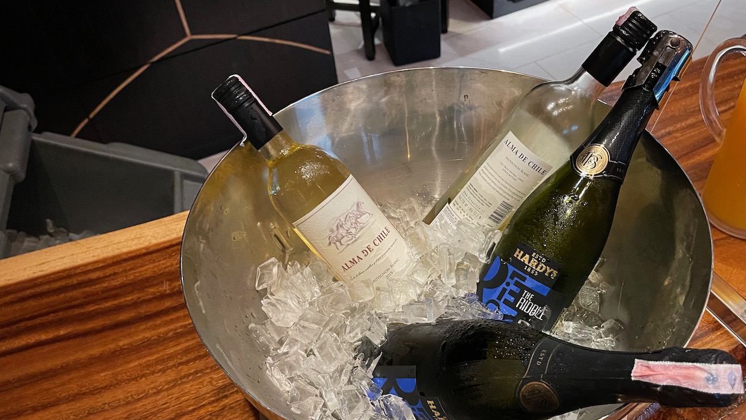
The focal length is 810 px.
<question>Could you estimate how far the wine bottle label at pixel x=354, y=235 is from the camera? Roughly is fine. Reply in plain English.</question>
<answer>The camera sees the wine bottle label at pixel x=354, y=235 at a depth of 26 inches.</answer>
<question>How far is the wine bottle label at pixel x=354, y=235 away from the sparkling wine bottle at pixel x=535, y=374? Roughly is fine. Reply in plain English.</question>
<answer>The real-world distance between the wine bottle label at pixel x=354, y=235 and the sparkling wine bottle at pixel x=535, y=374 is approximately 8 inches.</answer>
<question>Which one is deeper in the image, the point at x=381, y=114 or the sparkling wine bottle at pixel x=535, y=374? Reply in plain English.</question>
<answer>Checking the sparkling wine bottle at pixel x=535, y=374 against the point at x=381, y=114, the farther from the camera turns out to be the point at x=381, y=114.</answer>
